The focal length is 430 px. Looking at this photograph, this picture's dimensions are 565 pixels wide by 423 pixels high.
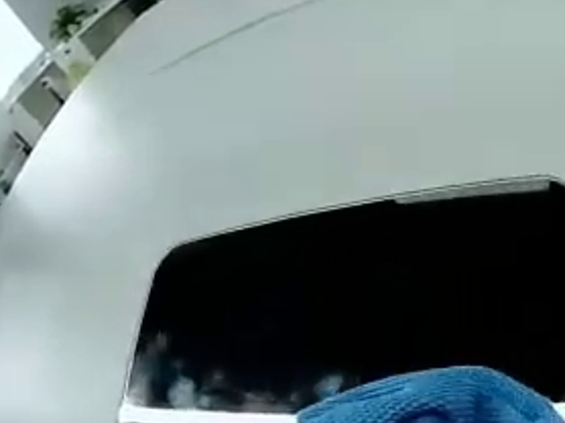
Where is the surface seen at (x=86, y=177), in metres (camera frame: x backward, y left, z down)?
(-0.456, 0.228, -0.049)

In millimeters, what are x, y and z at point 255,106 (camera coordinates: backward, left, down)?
(-325, 24, -81)

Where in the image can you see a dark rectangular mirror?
(348, 324)

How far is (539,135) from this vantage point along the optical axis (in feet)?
0.580

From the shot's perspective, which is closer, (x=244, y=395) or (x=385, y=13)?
(x=244, y=395)

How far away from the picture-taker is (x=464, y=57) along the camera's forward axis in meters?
0.242

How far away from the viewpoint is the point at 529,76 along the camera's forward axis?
20.6cm

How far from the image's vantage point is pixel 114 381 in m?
0.232

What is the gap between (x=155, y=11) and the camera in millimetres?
1007

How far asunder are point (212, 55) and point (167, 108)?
0.087 metres

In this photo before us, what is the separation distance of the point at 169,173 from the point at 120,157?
12.4 centimetres

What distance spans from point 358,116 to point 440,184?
0.269 ft

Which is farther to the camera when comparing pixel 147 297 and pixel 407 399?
pixel 147 297

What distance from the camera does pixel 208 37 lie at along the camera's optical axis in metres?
0.531

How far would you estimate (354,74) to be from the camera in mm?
287

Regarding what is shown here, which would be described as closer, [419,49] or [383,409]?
[383,409]

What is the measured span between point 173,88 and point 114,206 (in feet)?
0.550

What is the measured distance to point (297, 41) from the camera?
37.2 centimetres
